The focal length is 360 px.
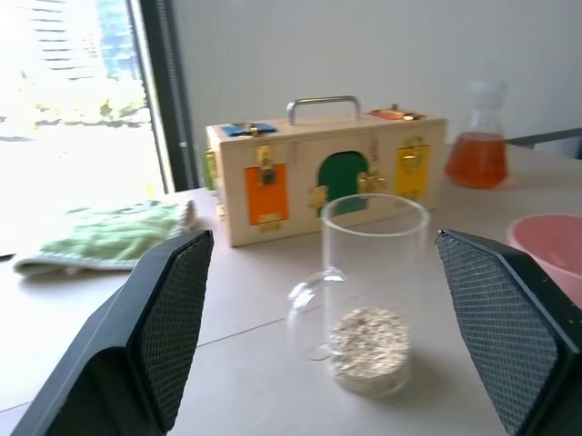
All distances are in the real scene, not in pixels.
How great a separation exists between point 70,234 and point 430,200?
46.8 cm

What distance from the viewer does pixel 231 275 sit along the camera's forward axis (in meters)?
0.38

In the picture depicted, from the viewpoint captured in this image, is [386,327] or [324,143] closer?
[386,327]

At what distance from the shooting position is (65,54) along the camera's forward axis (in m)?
0.93

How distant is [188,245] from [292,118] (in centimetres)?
39.6

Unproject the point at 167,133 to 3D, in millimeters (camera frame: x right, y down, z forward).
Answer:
(-266, -190, 763)

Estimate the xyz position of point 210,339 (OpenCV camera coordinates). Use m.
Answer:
(-0.068, 0.098, 0.296)

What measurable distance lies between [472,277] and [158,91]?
762 millimetres

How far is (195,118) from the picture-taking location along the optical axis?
706 millimetres

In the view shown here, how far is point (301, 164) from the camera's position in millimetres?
413

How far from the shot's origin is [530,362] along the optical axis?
2.55 inches

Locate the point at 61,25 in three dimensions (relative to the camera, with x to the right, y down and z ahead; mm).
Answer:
(-592, -504, 902)

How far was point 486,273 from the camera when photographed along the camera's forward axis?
0.08 m

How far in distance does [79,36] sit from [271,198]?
86.8 cm

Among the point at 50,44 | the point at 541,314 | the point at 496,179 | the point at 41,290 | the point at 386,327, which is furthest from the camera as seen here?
the point at 50,44

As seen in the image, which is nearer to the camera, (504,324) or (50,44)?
(504,324)

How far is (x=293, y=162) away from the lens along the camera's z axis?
0.41 metres

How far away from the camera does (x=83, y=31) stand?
3.016 feet

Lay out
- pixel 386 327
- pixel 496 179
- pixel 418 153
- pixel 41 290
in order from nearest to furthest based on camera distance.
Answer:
1. pixel 386 327
2. pixel 41 290
3. pixel 418 153
4. pixel 496 179

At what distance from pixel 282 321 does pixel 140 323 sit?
26.0 centimetres

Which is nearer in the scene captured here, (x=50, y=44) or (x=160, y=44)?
(x=160, y=44)

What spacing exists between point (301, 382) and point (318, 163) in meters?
0.25

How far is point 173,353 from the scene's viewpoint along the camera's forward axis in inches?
2.83
